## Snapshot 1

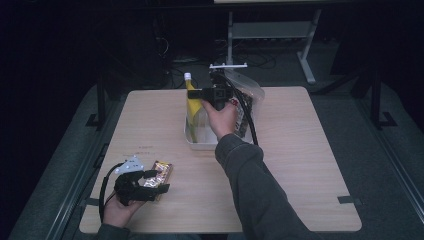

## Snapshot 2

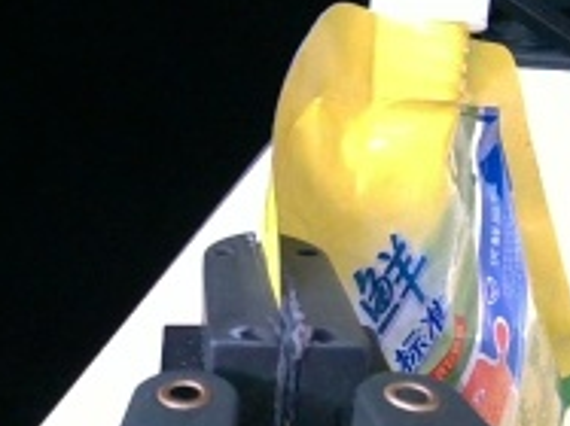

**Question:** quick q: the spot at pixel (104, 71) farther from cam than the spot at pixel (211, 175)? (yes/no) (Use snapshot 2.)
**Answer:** no

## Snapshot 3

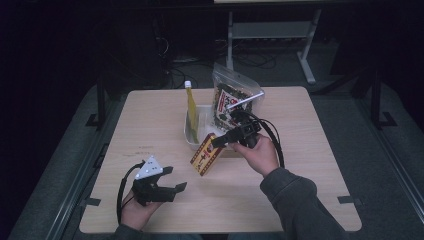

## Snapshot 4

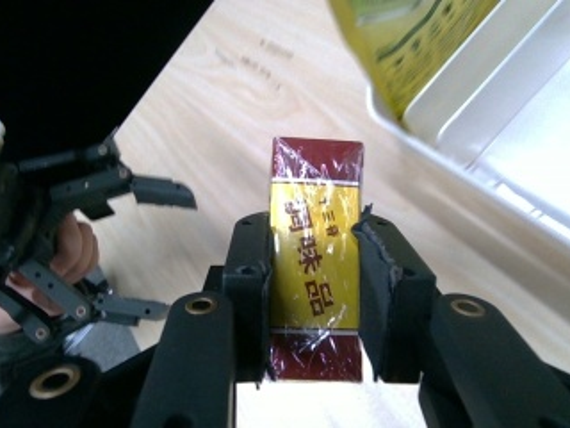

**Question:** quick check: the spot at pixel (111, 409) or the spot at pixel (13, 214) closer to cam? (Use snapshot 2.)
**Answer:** the spot at pixel (111, 409)

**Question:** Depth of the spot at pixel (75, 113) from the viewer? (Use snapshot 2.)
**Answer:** 0.989 m

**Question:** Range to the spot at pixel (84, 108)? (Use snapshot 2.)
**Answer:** 0.998 m

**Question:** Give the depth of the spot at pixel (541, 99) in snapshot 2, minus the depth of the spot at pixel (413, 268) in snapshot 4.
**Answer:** 0.356 m

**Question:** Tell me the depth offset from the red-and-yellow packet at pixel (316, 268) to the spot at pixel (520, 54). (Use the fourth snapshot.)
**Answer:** 0.095 m

